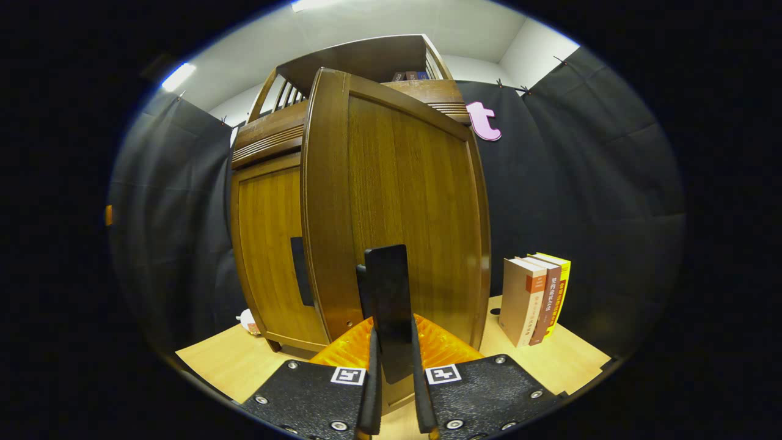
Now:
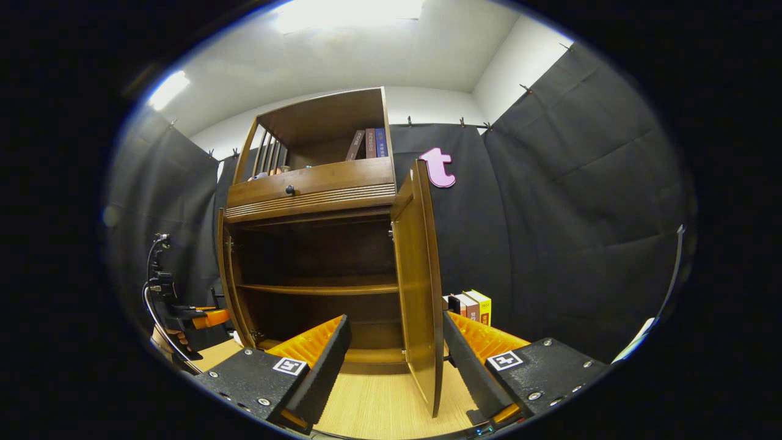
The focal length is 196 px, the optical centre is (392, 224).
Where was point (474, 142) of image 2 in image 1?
[514, 102]
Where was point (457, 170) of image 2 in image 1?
[501, 126]
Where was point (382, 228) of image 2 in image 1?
hidden
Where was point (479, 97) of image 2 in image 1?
[508, 67]
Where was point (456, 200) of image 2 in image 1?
[503, 156]
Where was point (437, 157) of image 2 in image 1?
[480, 111]
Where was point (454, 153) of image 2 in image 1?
[495, 109]
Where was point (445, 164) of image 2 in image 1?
[488, 117]
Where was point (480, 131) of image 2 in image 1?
[519, 93]
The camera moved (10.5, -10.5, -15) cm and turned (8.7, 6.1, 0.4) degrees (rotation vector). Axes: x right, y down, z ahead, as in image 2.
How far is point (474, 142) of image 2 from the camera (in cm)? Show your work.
Same point in image 1: (514, 102)
Lens distortion: too large to triangulate
Depth by eye ≈ 120.1 cm
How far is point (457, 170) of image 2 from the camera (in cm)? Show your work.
Same point in image 1: (501, 126)
Lens distortion: too large to triangulate
Depth by eye ≈ 113.6 cm
